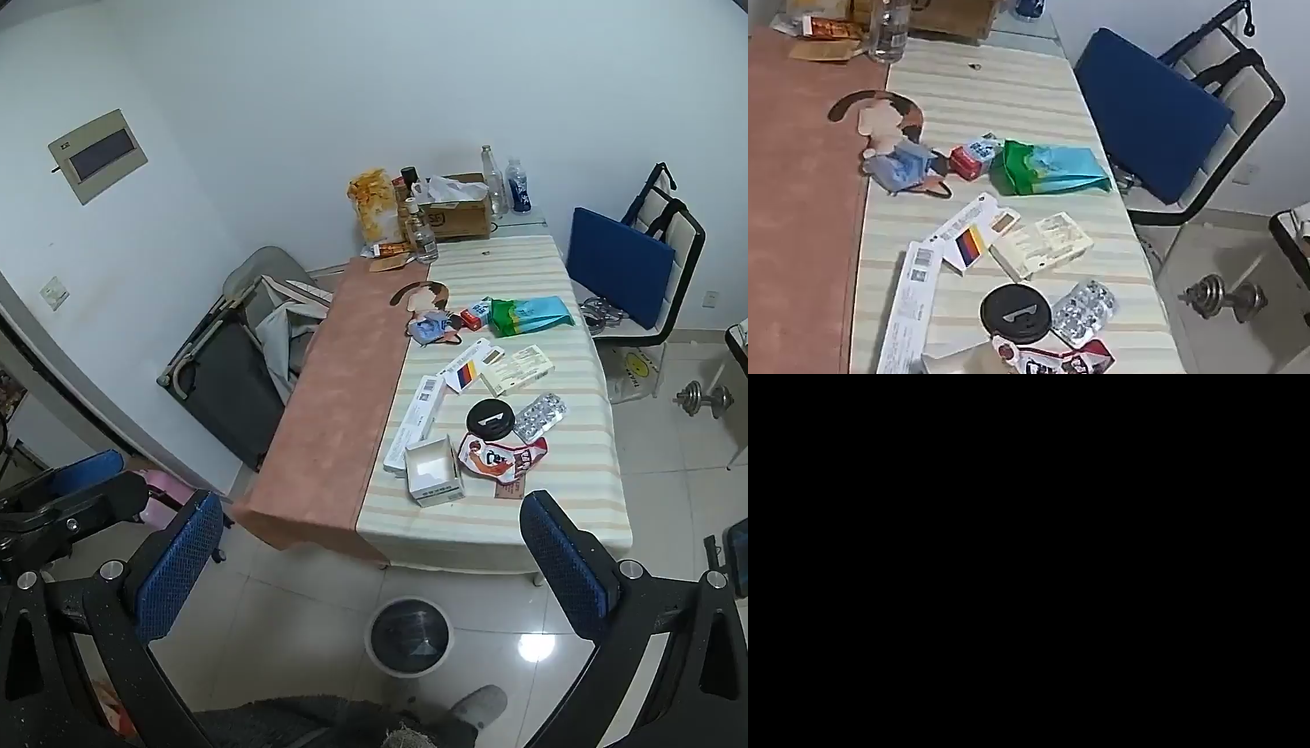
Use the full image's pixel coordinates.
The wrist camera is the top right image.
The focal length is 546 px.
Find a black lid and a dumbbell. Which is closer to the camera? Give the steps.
Black lid: at (1016, 313), depth ≈ 69.3 cm
Dumbbell: at (1227, 296), depth ≈ 189.9 cm
Depths: 69.3 < 189.9
Closer to the camera: black lid
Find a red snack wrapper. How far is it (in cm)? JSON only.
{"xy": [1057, 368], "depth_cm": 66.3}
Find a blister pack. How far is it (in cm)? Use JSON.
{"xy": [1084, 310], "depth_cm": 73.7}
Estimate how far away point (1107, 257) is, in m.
0.821
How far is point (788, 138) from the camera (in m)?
0.774
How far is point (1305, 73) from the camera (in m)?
1.609
